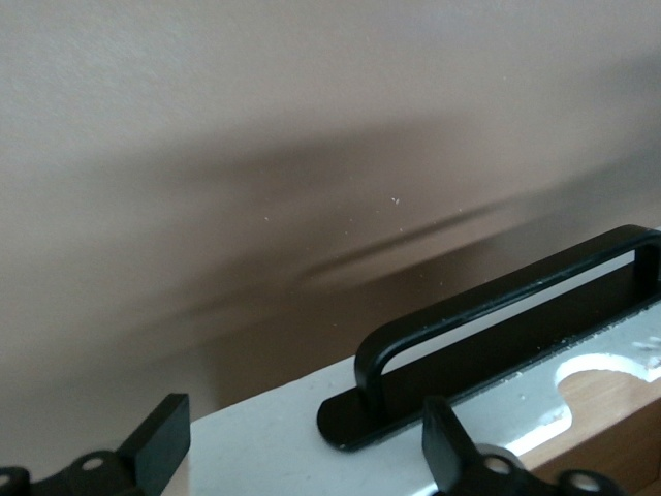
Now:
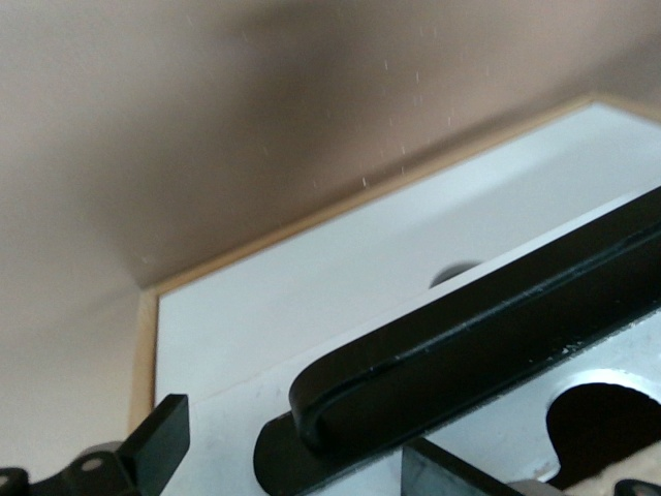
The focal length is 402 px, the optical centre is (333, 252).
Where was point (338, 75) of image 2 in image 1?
[389, 289]
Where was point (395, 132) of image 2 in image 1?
hidden
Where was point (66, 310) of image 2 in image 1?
hidden
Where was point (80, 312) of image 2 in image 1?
hidden
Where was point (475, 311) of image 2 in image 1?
on the gripper
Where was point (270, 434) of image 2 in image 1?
moved
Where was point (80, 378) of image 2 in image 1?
out of view
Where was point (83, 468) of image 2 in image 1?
on the gripper
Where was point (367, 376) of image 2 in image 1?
on the gripper
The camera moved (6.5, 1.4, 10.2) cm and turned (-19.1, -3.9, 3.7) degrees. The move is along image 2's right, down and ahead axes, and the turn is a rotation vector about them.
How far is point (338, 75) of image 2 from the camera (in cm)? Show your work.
Same point in image 1: (389, 289)
Lens distortion: small
Corrected for the turn = (389, 289) rotated by (19.1, 3.9, -3.7) degrees = (417, 148)
Parallax in x = 417 - 338 = 79 px
Pixels from centre = 417 - 333 = 84 px
Depth = (focal length · move right - pixels from centre · move ahead) / parallax = (402 · 6.5 - 84 · 10.2) / 79 = (2613 - 856.8) / 79 = 1756.2 / 79 = 22.2 cm
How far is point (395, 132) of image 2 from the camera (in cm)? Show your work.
Same point in image 1: hidden, so can't triangulate
Depth ≈ 25.2 cm
